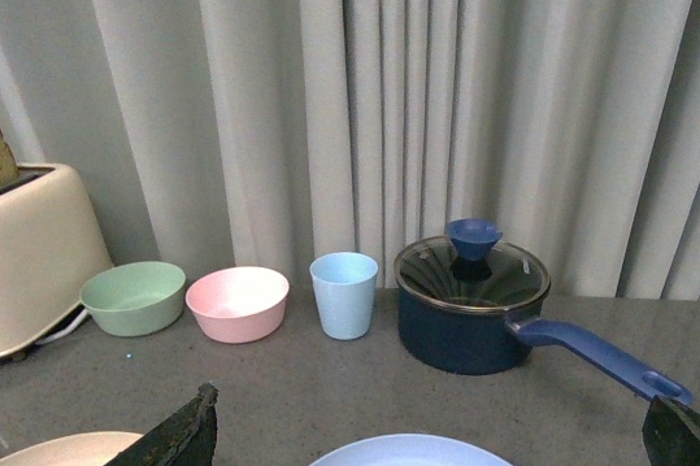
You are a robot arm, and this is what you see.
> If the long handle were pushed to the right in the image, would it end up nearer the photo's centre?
no
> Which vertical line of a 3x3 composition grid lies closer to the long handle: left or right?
right
